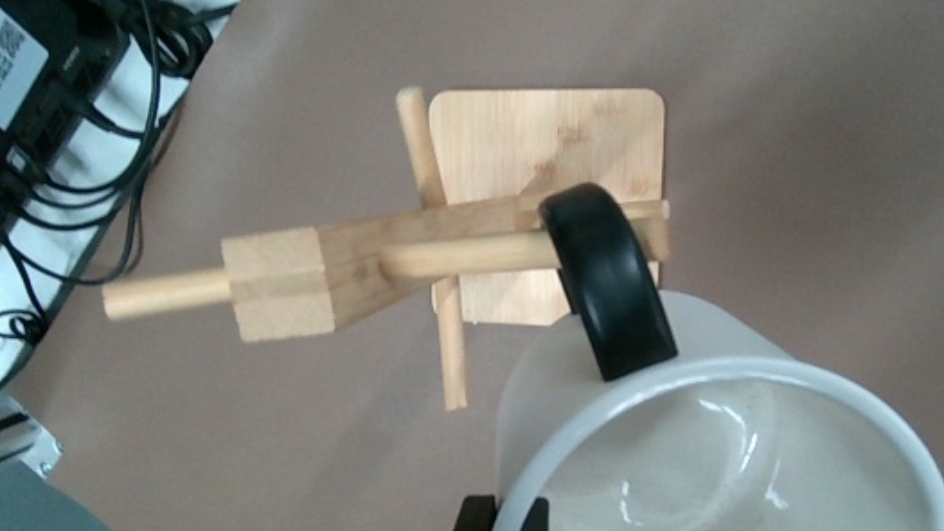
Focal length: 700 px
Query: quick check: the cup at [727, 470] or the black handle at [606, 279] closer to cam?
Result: The black handle sits closer.
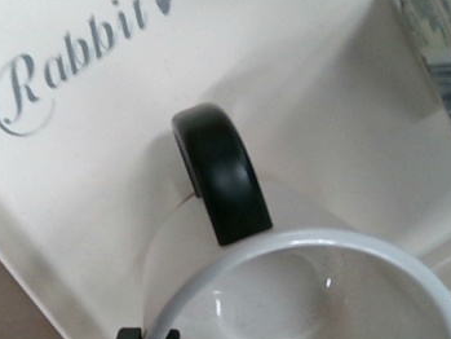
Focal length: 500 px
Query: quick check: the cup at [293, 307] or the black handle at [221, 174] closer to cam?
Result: The black handle sits closer.
